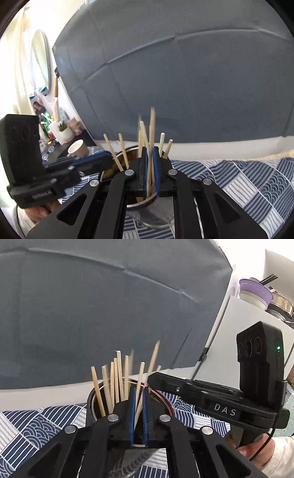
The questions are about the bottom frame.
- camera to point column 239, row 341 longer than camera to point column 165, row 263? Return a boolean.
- False
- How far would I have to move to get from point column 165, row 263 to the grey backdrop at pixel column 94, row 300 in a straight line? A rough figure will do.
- 21 cm
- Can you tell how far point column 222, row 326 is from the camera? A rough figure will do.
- 69 cm
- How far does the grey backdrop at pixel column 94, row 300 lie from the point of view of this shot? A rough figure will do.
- 25 cm
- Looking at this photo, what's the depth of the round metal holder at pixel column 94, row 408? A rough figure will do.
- 13 cm
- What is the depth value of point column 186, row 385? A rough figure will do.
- 13 cm
